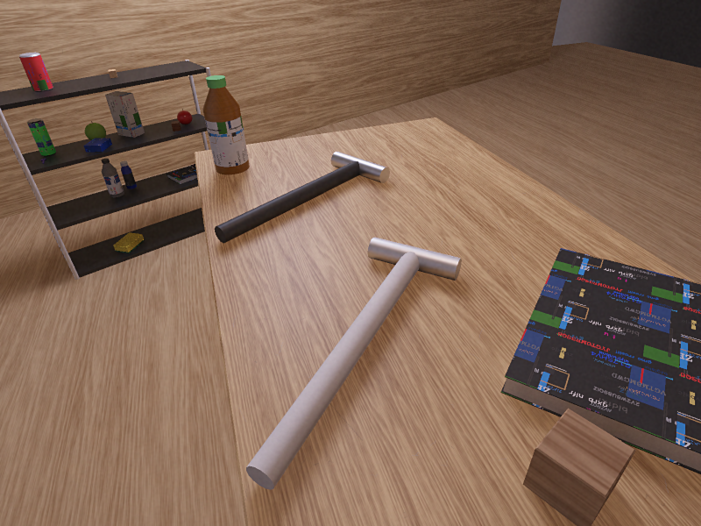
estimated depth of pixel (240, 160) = 79.5 centimetres.
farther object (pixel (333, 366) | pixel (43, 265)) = Pixel (43, 265).
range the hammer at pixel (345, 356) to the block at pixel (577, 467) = 19.6 centimetres.
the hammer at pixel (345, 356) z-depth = 41.2 centimetres.
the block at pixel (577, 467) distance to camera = 29.6 centimetres.
